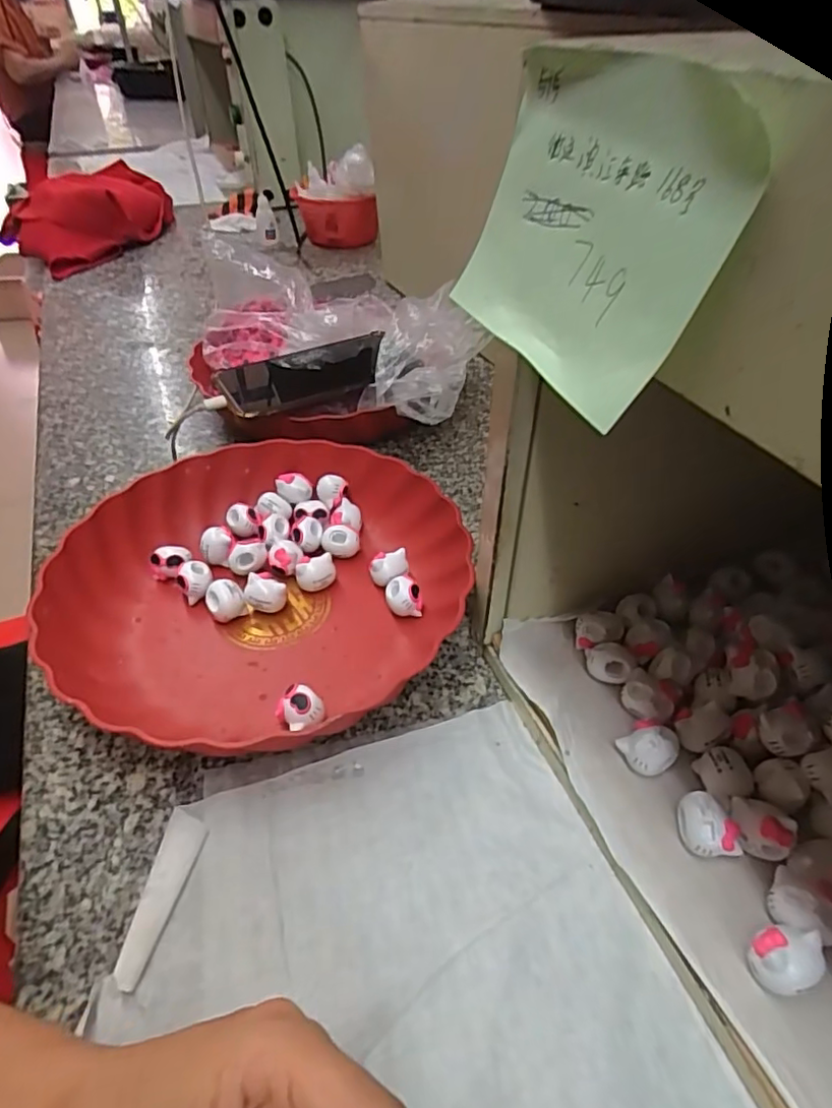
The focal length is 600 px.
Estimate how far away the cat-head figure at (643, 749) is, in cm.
28.2
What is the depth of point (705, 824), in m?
0.247
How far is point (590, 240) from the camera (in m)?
0.155
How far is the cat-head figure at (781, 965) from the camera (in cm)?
22.2
